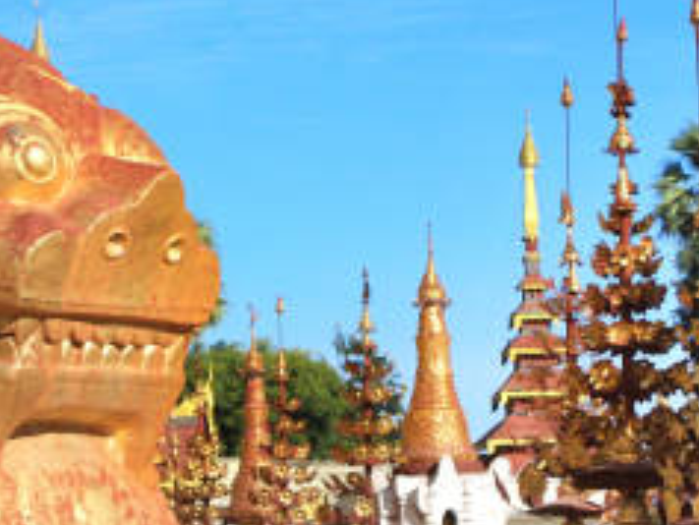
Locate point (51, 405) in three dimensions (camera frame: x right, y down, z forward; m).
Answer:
(-0.60, 0.29, 4.67)

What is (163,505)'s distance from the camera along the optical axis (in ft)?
16.4

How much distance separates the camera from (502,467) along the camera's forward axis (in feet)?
109

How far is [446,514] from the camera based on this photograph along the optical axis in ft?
63.4

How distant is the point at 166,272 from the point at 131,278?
100mm

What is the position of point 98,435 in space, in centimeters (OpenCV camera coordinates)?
(-53, 36, 486)

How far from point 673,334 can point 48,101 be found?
13901 millimetres

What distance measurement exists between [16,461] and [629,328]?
13903mm

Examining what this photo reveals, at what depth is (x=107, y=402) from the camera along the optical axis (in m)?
4.75

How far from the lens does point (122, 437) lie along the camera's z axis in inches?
193

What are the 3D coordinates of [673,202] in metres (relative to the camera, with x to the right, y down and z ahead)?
(5.23, -0.98, 37.11)

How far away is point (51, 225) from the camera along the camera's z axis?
4.53m

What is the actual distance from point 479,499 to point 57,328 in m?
15.0

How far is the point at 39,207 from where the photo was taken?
459 cm

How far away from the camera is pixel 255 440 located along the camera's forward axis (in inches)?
1377

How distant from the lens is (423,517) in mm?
19335
